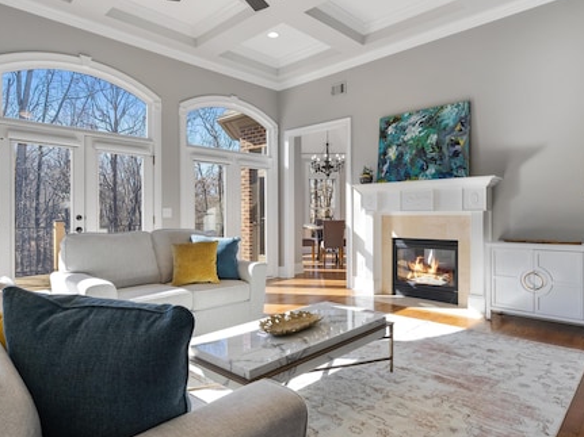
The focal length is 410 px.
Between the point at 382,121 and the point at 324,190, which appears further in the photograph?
the point at 324,190

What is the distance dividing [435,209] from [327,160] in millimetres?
4359

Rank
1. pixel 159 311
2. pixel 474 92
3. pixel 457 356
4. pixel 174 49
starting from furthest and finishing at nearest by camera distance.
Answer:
pixel 174 49 → pixel 474 92 → pixel 457 356 → pixel 159 311

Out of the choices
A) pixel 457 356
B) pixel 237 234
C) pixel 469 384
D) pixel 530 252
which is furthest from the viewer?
pixel 237 234

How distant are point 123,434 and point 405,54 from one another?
522 centimetres

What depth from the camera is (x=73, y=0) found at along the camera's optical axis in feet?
13.7

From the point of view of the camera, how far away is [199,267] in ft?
12.2

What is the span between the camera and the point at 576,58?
12.4 feet

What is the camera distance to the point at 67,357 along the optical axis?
2.83ft

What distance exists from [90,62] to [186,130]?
1344 millimetres

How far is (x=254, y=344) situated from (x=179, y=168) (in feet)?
12.3

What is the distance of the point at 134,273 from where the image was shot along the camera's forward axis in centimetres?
365

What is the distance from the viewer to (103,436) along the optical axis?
0.85m

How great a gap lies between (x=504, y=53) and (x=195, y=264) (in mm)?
3841

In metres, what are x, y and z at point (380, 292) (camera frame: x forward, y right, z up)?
(5.27, 1.14, -0.95)

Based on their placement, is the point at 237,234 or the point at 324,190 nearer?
the point at 237,234

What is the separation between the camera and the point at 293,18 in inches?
174

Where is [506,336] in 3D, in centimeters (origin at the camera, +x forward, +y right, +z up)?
(349, 185, -101)

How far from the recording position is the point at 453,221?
4638mm

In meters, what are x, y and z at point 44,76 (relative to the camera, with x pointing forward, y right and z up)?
(4.45, -2.63, 1.52)

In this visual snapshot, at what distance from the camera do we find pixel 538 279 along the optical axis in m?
3.66

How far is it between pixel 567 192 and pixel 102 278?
4.30 metres

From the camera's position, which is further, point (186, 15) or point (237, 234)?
point (237, 234)
